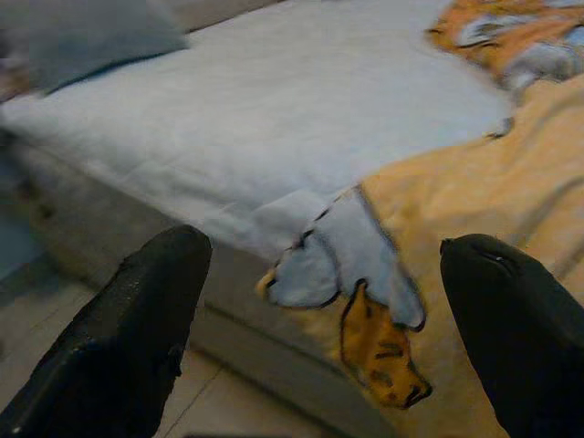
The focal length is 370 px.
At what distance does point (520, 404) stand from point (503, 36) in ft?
2.254

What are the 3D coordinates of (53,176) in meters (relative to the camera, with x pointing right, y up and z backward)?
(-0.532, 0.093, -0.818)

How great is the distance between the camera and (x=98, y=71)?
2.942 ft

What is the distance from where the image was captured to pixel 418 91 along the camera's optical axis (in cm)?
59.3

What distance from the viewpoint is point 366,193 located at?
0.417m

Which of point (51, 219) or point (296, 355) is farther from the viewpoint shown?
point (51, 219)

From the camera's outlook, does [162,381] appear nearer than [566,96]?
Yes

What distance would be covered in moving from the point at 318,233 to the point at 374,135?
0.169 meters

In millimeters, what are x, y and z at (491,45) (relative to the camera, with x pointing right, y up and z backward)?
(330, 289, -613)

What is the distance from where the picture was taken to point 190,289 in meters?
0.087

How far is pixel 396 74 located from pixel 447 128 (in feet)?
0.740

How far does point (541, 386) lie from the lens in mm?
63

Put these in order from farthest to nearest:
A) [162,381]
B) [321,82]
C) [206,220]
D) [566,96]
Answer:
[321,82]
[206,220]
[566,96]
[162,381]

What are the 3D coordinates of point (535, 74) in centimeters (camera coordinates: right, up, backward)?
(32.9, 19.6, -50.0)

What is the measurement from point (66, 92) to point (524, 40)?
0.898 metres

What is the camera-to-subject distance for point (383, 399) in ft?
1.421

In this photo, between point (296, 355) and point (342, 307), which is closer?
point (342, 307)

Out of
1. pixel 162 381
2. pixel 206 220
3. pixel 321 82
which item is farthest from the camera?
pixel 321 82

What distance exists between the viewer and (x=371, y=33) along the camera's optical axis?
88.3 cm

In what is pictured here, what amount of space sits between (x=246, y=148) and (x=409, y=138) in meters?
0.227

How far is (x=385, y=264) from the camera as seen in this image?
38.9cm

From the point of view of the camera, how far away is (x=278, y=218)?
47.5 cm

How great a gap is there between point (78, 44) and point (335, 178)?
0.740 metres
